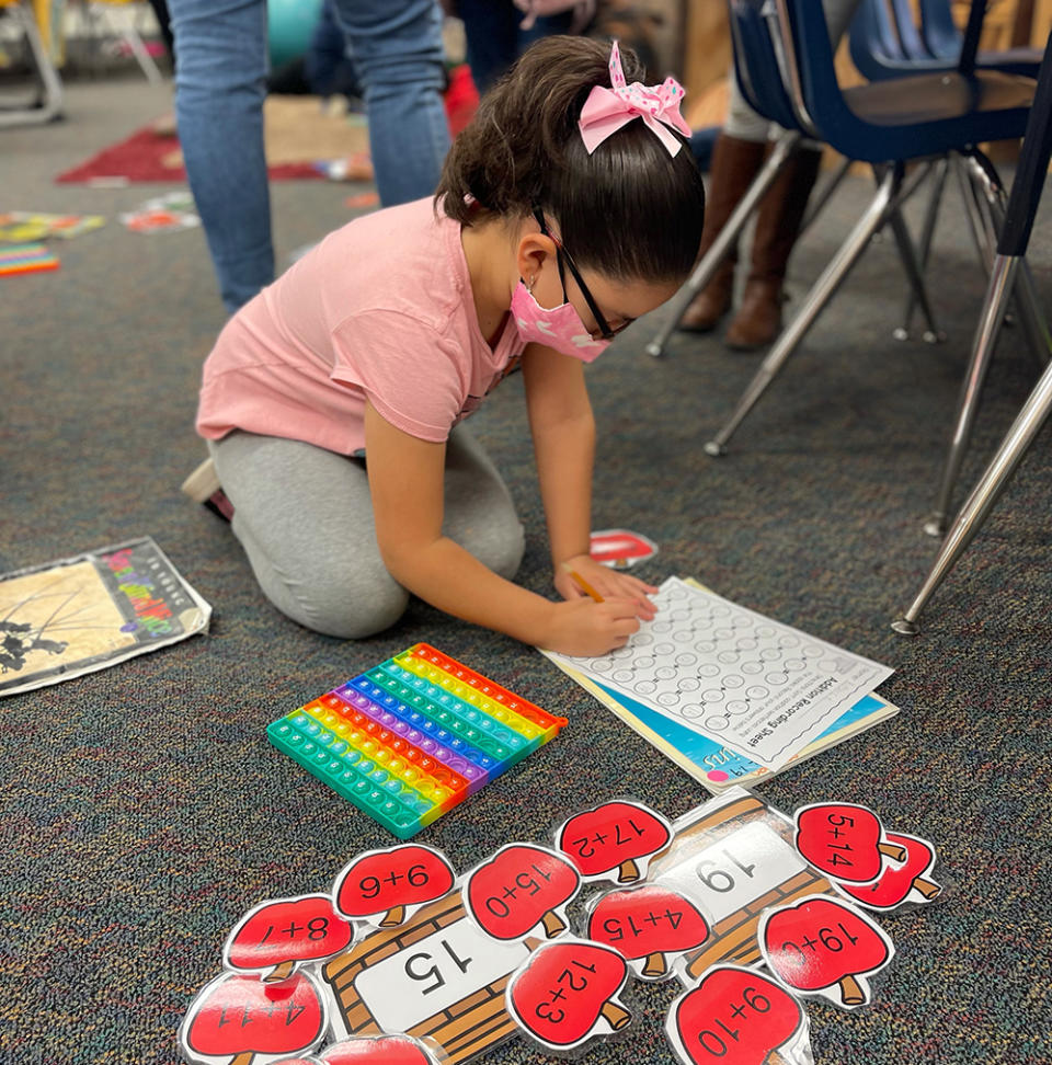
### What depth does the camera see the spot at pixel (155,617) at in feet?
4.9ft.

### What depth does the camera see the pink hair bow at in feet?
3.9ft.

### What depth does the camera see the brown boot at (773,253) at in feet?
7.2ft.

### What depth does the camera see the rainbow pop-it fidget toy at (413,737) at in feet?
4.3ft.

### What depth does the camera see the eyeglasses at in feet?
4.1ft.

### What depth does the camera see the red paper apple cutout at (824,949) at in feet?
3.7ft.

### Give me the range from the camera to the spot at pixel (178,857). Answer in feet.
4.0ft.

